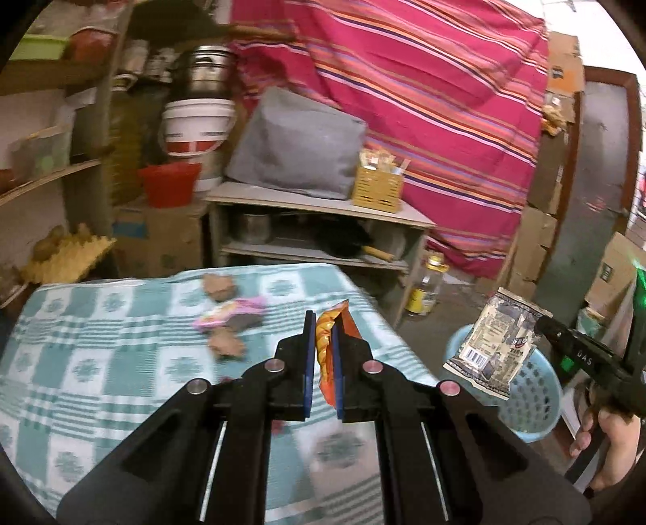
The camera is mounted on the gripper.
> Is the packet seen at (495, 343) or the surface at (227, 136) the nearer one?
the packet seen at (495, 343)
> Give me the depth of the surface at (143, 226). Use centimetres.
approximately 62.1 cm
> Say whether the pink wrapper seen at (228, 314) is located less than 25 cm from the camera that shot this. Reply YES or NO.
NO
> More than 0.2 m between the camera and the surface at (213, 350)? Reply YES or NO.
YES
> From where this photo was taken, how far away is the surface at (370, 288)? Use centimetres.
approximately 112.8 cm
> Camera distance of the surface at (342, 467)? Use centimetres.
approximately 18.2 cm
